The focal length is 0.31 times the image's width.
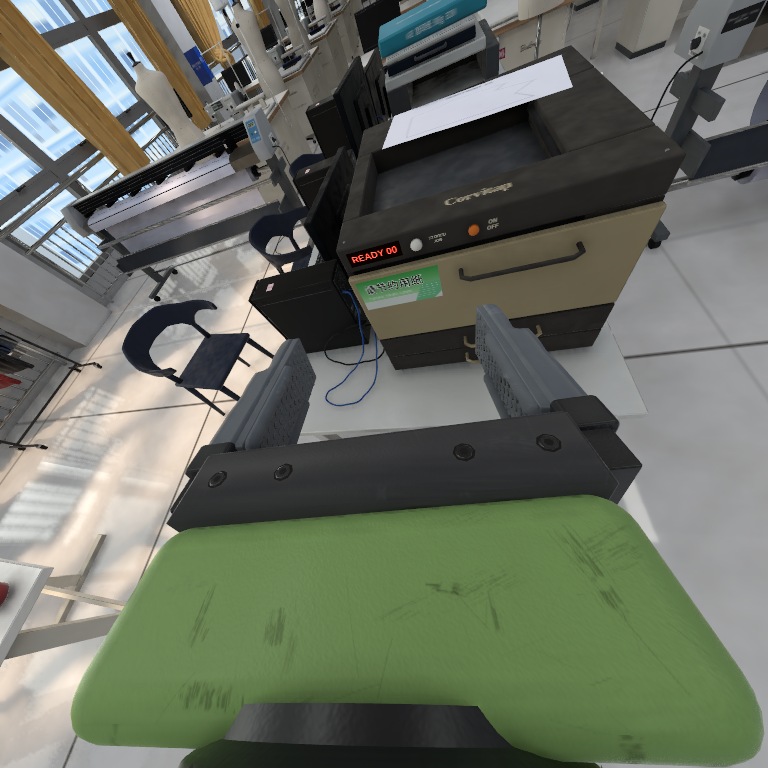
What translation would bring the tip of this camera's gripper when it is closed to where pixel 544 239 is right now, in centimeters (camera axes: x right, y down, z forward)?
(27.7, -23.0, 32.0)

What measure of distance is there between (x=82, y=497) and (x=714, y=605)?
12.293ft

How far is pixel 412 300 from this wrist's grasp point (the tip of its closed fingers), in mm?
492

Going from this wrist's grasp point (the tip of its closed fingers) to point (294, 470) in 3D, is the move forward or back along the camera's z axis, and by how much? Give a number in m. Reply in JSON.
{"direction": "back", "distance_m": 0.086}

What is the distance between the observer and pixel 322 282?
0.748m

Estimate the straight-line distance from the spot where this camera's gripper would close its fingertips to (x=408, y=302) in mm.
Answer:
496

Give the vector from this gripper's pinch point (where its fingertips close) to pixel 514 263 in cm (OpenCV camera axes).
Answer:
(24.6, -20.7, 36.4)

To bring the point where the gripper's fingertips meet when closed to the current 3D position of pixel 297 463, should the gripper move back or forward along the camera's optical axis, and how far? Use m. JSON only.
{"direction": "back", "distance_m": 0.085}

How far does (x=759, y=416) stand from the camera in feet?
3.677

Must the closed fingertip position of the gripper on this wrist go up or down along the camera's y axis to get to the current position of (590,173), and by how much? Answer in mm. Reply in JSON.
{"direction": "up", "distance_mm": 300}

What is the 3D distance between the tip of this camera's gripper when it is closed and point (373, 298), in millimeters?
492

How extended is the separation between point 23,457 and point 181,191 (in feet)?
10.078

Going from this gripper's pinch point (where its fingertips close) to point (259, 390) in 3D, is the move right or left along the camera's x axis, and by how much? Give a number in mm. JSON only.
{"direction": "left", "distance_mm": 55}

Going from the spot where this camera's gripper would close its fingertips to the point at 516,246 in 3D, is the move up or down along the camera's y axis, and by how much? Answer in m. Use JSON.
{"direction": "up", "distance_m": 0.225}

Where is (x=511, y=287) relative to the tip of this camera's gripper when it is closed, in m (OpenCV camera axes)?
(0.263, -0.179, 0.412)

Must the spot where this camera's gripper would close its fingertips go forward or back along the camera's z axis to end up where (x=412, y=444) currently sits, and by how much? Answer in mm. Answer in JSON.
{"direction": "back", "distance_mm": 87}

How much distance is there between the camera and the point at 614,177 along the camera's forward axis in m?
0.403

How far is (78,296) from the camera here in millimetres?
3517

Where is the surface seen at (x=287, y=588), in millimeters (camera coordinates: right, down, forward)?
(-16, 34, 46)

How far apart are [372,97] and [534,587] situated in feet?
7.280
